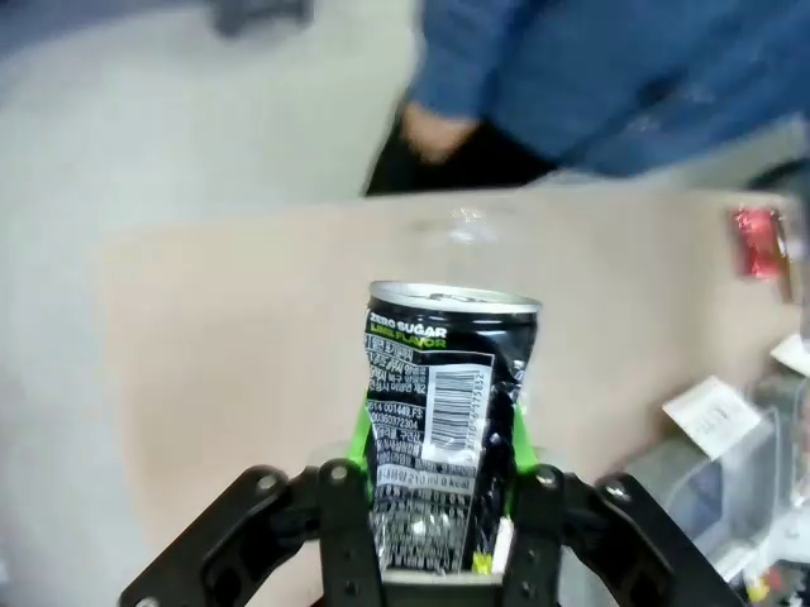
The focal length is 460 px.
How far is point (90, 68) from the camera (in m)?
0.963
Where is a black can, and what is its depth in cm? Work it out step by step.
Pixel: (448, 348)
Edge pixels: (371, 421), (511, 437)
Size in pixels = sqrt((511 - 371)^2 + (437 - 421)^2) = 141 px
True size ≈ 4.0 cm
Depth = focal length * true size / size in pixels = 460 * 4.0 / 141 = 13.0 cm
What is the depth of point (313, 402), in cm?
39.0
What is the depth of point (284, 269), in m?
0.392
